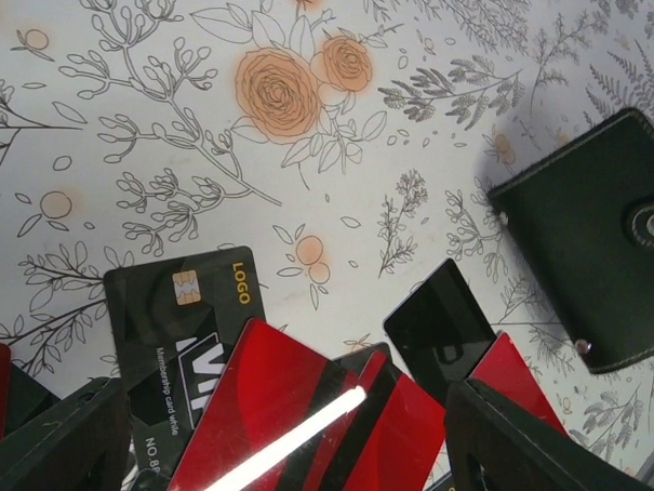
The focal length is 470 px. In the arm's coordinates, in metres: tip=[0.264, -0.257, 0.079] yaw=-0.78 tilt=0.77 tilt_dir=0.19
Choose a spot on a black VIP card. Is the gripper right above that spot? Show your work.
Black VIP card: at (185, 301)
Where the gripper would land: (187, 370)
Offset right in the picture ~ -0.002 m
Offset up in the picture ~ 0.023 m
Picture right, in the arm's axes = (cos(yaw), sin(yaw)) = (cos(-0.78), sin(-0.78)) = (0.711, -0.703)
Picture up, in the arm's axes = (-sin(yaw), cos(yaw)) = (0.703, 0.711)
Move = offset right * picture right + offset up * picture up = -0.002 * (0.711, -0.703) + 0.023 * (0.703, 0.711) = (0.015, 0.018) m
Goal = tip + move = (0.264, -0.257) + (0.015, 0.018) = (0.279, -0.239) m
Length of the move = sqrt(0.015**2 + 0.018**2) = 0.023 m
Lined up (within 0.02 m)? 0.023 >= 0.02, so no
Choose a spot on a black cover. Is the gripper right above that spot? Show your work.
Black cover: at (637, 289)
Where the gripper would land: (187, 370)
Offset right in the picture ~ 0.211 m
Offset up in the picture ~ 0.029 m
Picture right, in the arm's axes = (cos(yaw), sin(yaw)) = (cos(-0.78), sin(-0.78)) = (0.711, -0.703)
Picture up, in the arm's axes = (-sin(yaw), cos(yaw)) = (0.703, 0.711)
Move = offset right * picture right + offset up * picture up = 0.211 * (0.711, -0.703) + 0.029 * (0.703, 0.711) = (0.170, -0.128) m
Goal = tip + move = (0.264, -0.257) + (0.170, -0.128) = (0.434, -0.385) m
Length of the move = sqrt(0.170**2 + (-0.128)**2) = 0.213 m
Lined up (within 0.02 m)? 0.213 >= 0.02, so no
